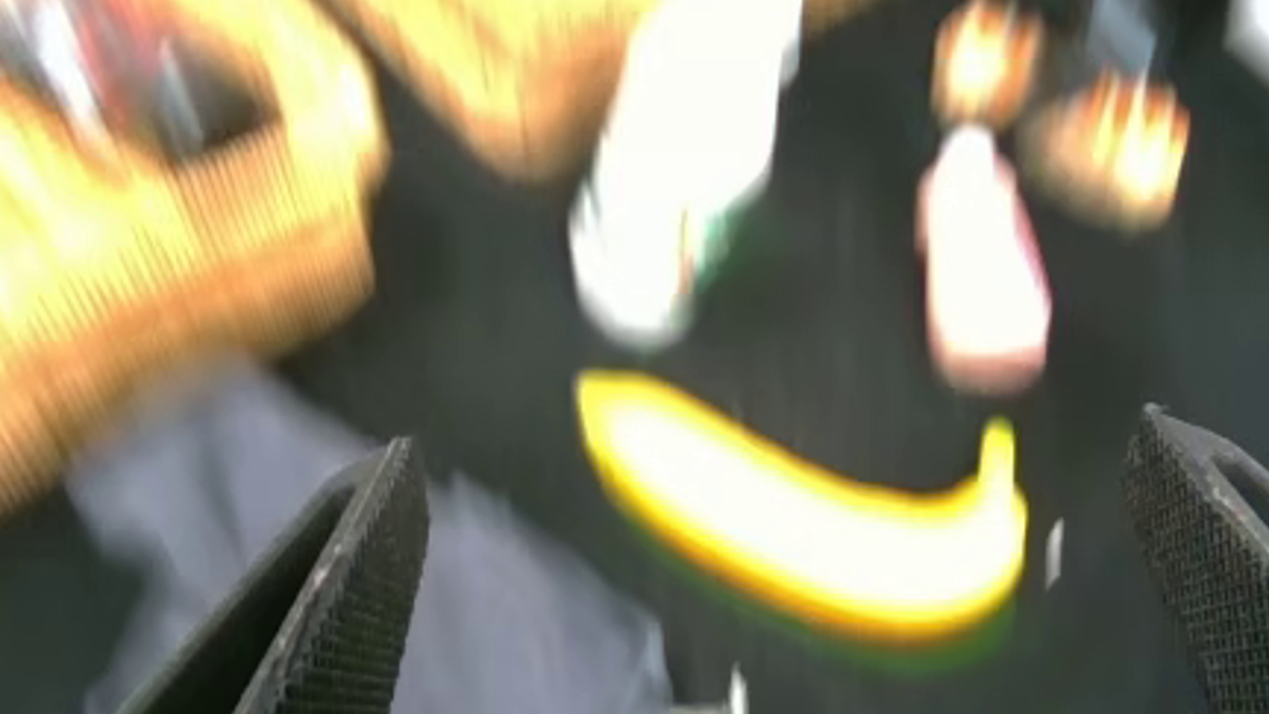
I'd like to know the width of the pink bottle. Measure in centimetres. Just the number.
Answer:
5.1
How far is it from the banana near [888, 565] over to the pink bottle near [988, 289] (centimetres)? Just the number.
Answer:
15.1
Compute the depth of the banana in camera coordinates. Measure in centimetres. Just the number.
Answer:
33.5
